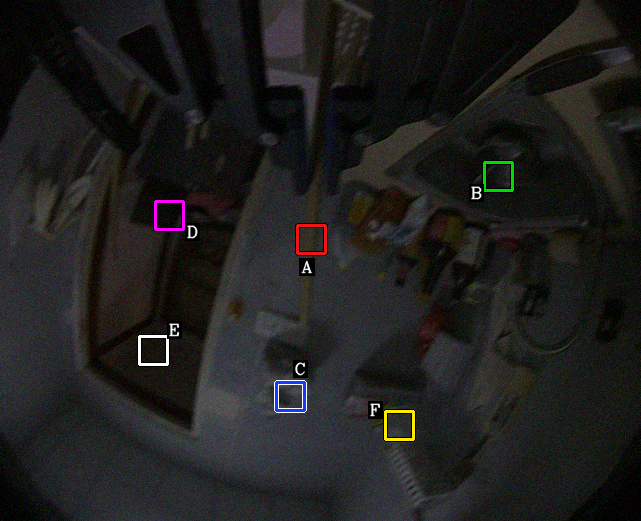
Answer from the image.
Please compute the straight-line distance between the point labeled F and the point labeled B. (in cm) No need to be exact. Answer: 92
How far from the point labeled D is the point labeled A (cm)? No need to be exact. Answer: 168
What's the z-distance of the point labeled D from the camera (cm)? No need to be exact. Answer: 145
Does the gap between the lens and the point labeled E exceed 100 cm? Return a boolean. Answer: true
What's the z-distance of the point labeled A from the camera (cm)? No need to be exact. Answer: 14
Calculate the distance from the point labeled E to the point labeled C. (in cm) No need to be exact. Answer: 173
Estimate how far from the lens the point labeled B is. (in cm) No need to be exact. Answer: 48
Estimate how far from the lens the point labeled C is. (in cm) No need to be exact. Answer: 74
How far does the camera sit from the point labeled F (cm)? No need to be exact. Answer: 74
